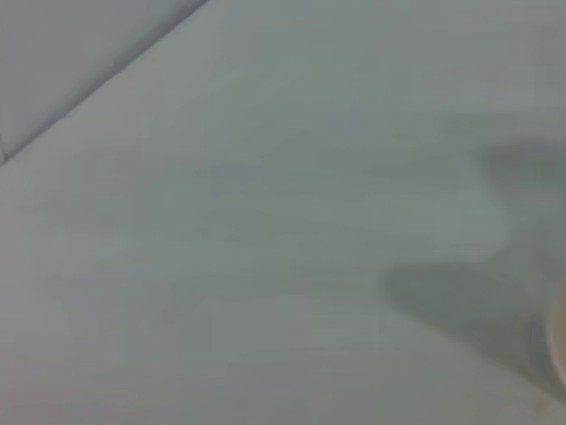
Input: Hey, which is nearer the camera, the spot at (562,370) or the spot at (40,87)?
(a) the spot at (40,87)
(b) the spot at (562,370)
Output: (b)
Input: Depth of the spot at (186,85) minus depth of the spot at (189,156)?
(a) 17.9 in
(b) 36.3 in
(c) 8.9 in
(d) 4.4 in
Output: (d)
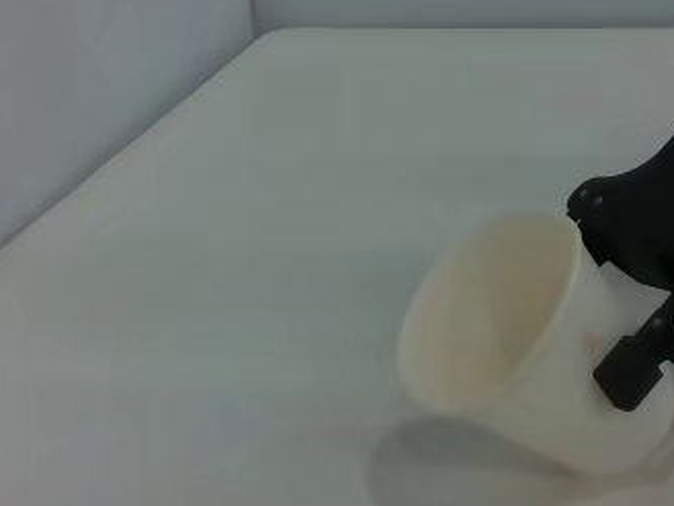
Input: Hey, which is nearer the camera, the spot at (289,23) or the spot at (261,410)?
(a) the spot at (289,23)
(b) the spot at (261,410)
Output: (b)
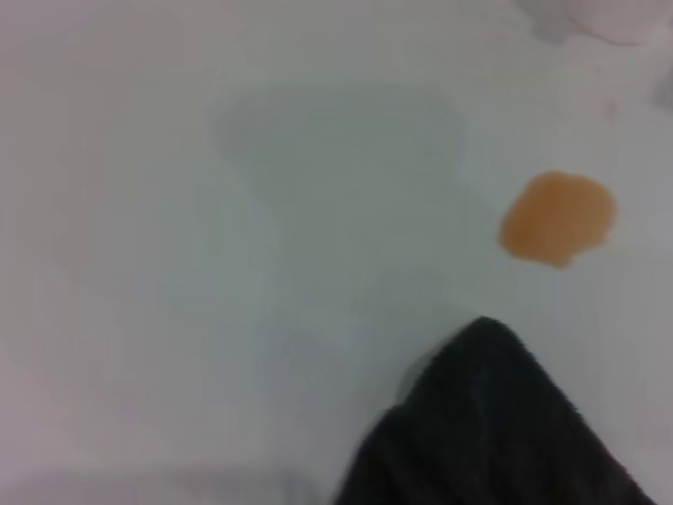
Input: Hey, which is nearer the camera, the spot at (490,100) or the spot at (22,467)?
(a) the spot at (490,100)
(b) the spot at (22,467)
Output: (b)
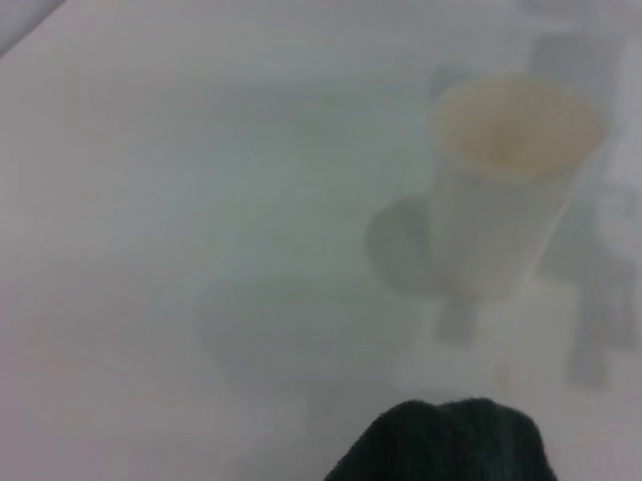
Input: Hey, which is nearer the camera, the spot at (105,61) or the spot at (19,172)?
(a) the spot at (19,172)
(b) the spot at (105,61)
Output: (a)
